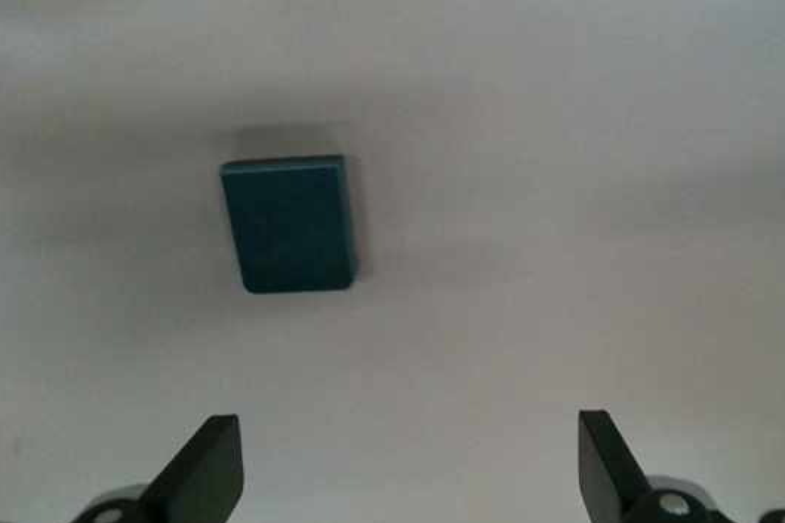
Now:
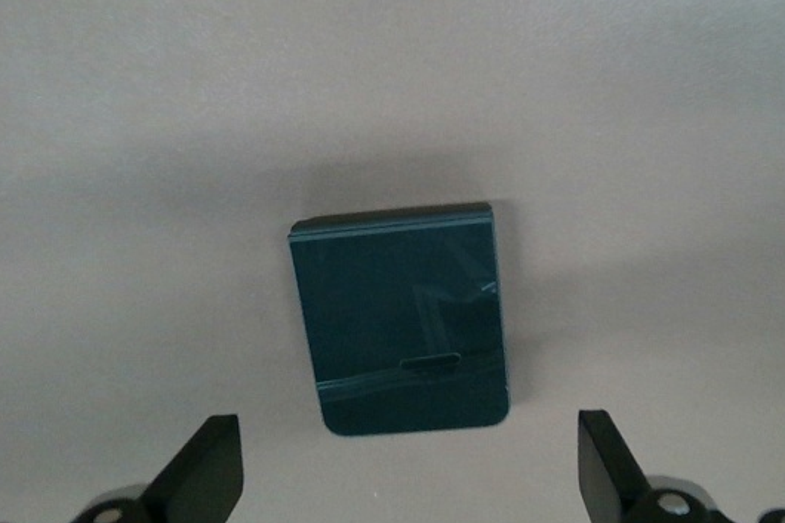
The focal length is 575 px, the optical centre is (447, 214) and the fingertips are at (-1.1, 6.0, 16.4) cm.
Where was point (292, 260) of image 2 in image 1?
[223, 188]
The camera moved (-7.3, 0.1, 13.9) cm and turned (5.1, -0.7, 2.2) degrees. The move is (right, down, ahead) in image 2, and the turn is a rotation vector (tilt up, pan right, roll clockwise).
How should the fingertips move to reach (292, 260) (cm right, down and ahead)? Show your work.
In image 1: (223, 188)
Lens distortion: small
With the camera's turn undone = (223, 188) rotated by (-5.1, 0.7, -2.2) degrees = (231, 248)
Shift in x = 231 - 292 = -61 px
Pixels from centre = 231 - 447 = -216 px
Depth = (focal length × move right - pixels from centre × move ahead) / shift = (575 × (-7.3) - (-216) × 13.9) / (-61) = (-4197.5 - (-3002.4)) / (-61) = -1195.1 / (-61) = 19.6 cm
Right of the camera = (x - centre x) × depth / focal length = (292 - 447) × 19.6 / 575 = -5.3 cm
Down from the camera = (y - centre y) × depth / focal length = (260 - 214) × 19.6 / 575 = 1.6 cm
From the fingertips = (right, down, depth) - fingertips = (-5.3, 1.6, 19.6) - (-1.1, 6.0, 16.4) = (-4.2, -4.4, 3.2) cm
Between the fingers? no
